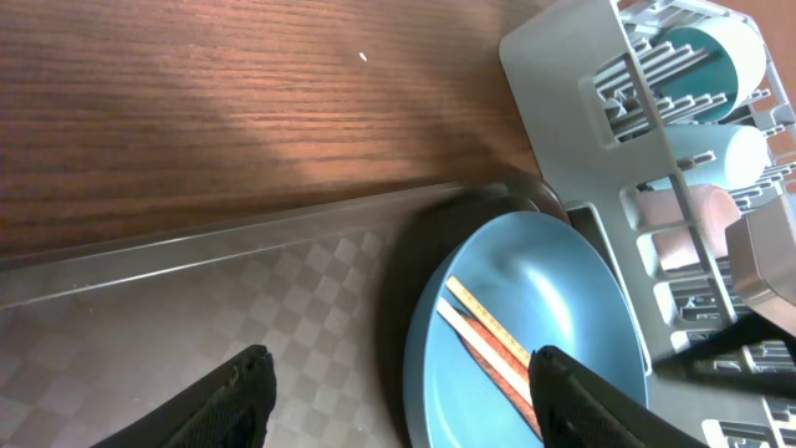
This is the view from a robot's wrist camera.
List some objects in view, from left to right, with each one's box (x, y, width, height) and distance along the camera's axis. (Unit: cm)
grey tray: [0, 184, 535, 264]; 16.2 cm
light blue bowl: [404, 212, 243, 236]; 30.2 cm
wooden stick: [437, 297, 95, 109]; 24.4 cm
wooden stick: [447, 276, 84, 94]; 25.5 cm
grey dish rack: [500, 0, 296, 447]; 31.9 cm
pink cup: [638, 184, 103, 86]; 30.3 cm
light blue cup: [649, 124, 122, 66]; 36.3 cm
light blue cup: [658, 17, 108, 105]; 41.0 cm

